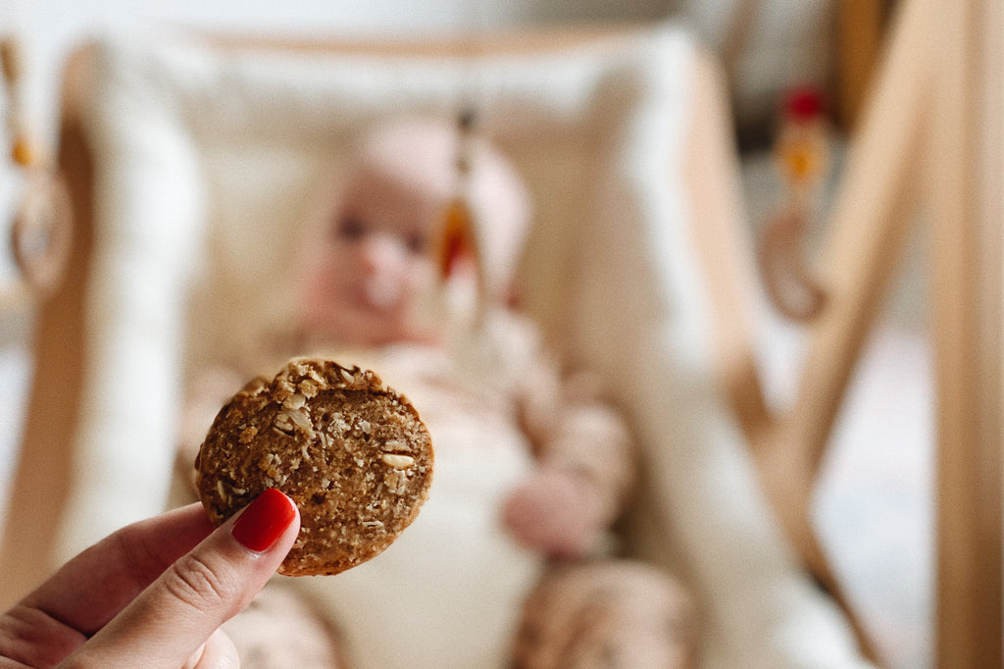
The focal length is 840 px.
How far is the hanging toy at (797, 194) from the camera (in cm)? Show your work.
Endpoints: (797, 89), (795, 322)
True size ≈ 19.5 cm
Size in pixels = √((797 - 795)² + (322 - 89)²) = 233 px
Distance from the camera = focal length · true size / size in pixels = 840 · 19.5 / 233 = 70.3 cm
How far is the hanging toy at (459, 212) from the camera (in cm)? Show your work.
Endpoints: (462, 108), (476, 317)
True size ≈ 14.1 cm
Size in pixels = √((476 - 462)² + (317 - 108)²) = 209 px
Distance from the camera = focal length · true size / size in pixels = 840 · 14.1 / 209 = 56.7 cm
